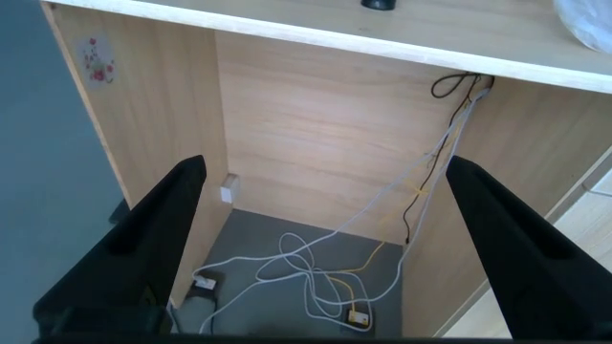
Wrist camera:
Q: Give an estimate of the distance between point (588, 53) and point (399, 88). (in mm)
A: About 505 mm.
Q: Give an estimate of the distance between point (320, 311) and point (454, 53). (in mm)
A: About 953 mm.
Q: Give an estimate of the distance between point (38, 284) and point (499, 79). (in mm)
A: About 1612 mm.
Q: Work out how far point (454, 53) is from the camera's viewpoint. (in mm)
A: About 329 mm.
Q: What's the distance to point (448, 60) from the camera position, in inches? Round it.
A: About 13 in.
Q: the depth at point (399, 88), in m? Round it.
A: About 0.85 m.
